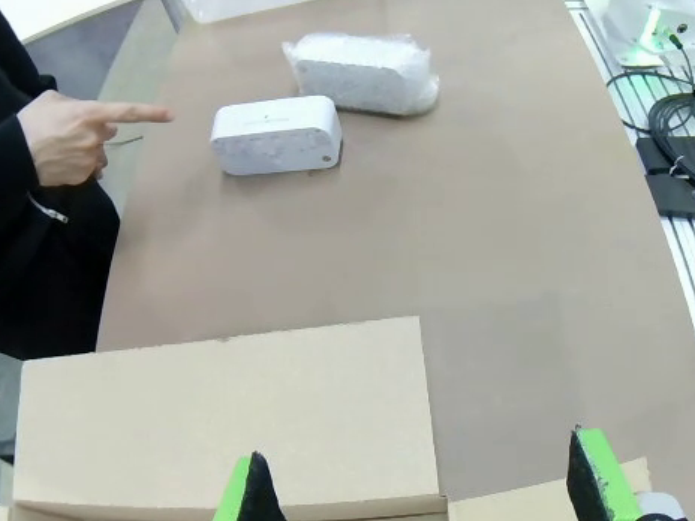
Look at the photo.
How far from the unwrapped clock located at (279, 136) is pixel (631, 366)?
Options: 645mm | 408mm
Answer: 408mm
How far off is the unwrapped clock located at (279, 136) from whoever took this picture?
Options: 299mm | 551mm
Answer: 551mm
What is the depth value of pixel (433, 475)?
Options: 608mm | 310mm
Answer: 310mm
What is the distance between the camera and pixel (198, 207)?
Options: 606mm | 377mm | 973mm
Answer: 606mm
